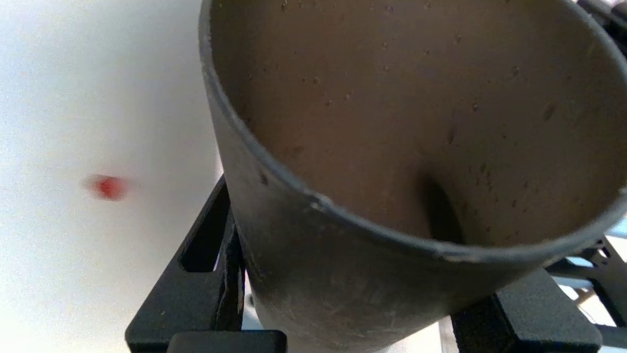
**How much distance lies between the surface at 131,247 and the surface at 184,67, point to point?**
~6.8 cm.

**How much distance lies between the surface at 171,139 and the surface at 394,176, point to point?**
~10.0 cm.

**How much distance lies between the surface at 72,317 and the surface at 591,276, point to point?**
~45.8 cm.

